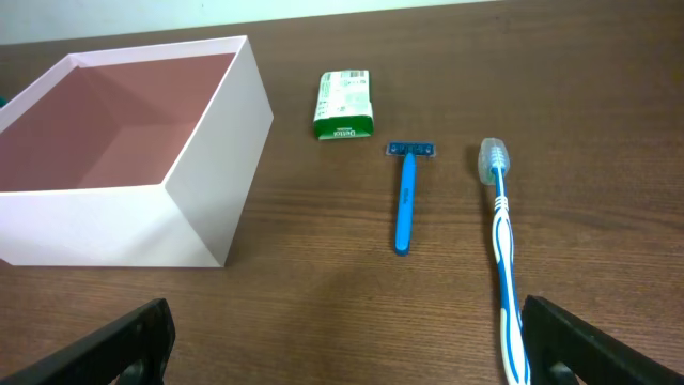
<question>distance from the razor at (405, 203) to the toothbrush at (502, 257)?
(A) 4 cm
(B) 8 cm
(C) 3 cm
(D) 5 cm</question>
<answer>(B)</answer>
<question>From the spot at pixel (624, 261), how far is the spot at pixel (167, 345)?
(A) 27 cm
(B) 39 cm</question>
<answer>(A)</answer>
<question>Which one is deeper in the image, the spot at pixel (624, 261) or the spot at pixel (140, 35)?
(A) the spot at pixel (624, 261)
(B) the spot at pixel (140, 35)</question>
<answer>(B)</answer>
